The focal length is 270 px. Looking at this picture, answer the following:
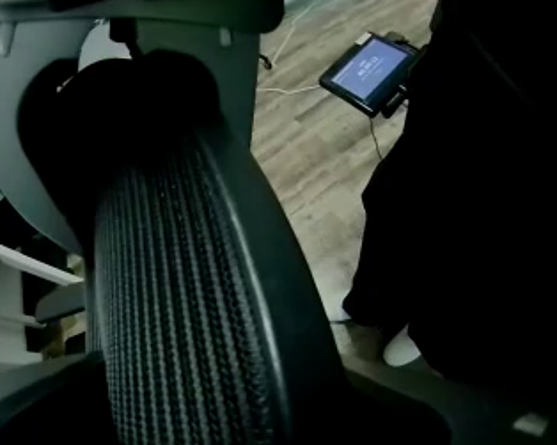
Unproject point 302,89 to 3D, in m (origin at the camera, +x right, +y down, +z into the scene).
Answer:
(0.172, -0.814, 1.587)

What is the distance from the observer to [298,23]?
1909 millimetres

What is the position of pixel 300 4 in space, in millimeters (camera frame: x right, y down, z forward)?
(292, -1904, 2029)

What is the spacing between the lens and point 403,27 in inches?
64.42

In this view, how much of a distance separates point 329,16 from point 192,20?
2404 mm

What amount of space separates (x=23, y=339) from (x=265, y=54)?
2614mm

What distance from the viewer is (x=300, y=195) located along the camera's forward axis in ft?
4.272

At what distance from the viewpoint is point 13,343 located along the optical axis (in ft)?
3.338

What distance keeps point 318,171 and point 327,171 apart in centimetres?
4.3

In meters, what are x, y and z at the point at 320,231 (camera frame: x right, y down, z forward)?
(0.186, 0.039, 1.216)

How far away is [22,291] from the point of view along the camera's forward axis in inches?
47.61

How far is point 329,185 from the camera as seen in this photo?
1.293 metres

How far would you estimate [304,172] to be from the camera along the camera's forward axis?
1.346 metres

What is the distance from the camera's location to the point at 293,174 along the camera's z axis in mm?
1354

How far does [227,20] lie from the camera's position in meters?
0.088
